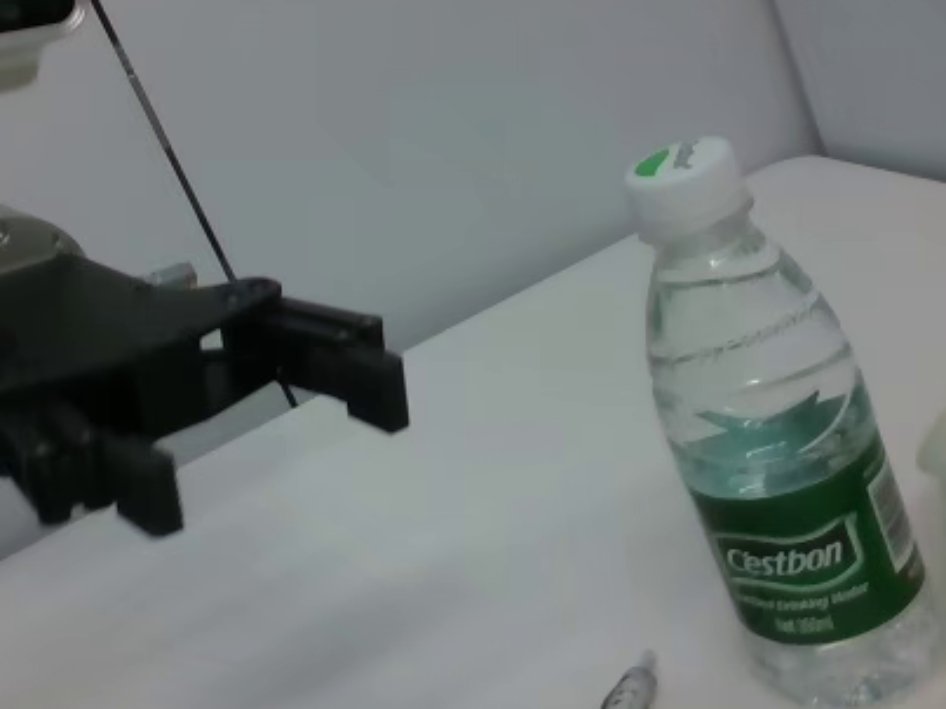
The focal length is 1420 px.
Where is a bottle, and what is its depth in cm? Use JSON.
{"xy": [761, 402], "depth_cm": 40.4}
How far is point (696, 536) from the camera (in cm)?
55.5
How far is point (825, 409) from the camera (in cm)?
40.4
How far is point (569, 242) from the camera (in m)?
0.898
